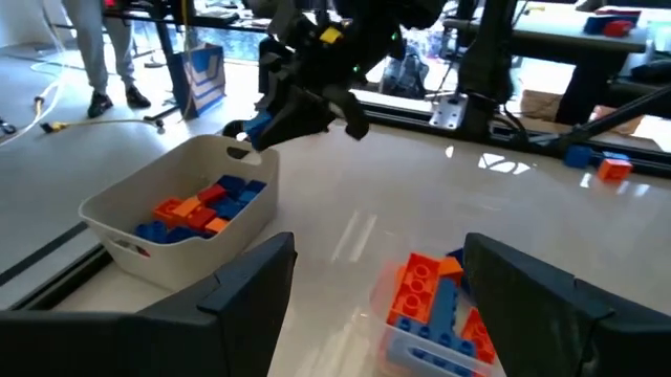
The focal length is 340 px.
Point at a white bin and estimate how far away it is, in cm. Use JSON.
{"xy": [190, 168], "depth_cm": 46.6}
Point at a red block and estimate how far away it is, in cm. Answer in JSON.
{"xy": [213, 194], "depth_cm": 43.9}
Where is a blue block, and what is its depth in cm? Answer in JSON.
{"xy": [579, 153], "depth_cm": 57.0}
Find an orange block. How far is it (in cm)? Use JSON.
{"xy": [615, 168], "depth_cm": 54.1}
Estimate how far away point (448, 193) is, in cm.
51.3
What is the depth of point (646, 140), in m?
0.65
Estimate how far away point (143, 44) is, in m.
3.40
